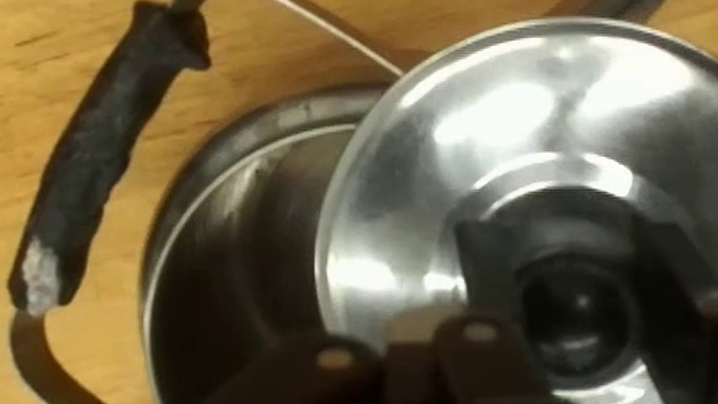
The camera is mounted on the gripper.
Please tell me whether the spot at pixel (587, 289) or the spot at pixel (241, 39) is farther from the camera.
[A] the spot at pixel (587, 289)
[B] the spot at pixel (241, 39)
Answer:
[B] the spot at pixel (241, 39)
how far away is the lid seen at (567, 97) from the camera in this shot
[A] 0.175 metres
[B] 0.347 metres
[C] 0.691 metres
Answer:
[A] 0.175 metres
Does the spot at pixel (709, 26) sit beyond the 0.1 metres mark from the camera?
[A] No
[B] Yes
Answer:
[B] Yes
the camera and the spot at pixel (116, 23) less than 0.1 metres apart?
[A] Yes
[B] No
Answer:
[B] No
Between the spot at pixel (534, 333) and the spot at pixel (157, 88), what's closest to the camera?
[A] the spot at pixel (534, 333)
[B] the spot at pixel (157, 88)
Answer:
[A] the spot at pixel (534, 333)
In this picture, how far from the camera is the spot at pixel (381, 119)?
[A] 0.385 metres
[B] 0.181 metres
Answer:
[B] 0.181 metres
